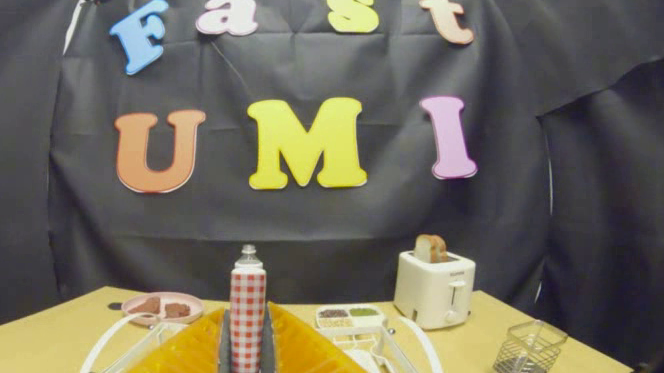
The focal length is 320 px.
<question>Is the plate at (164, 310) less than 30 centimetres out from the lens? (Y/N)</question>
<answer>N.</answer>
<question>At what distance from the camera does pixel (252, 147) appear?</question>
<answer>94.2 centimetres.</answer>
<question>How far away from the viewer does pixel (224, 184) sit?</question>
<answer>91.7 centimetres.</answer>
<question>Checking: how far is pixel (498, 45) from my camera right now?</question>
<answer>103.9 centimetres.</answer>
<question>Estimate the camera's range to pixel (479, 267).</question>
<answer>96.6 centimetres.</answer>
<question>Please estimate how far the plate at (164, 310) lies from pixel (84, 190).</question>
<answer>52.4 centimetres.</answer>
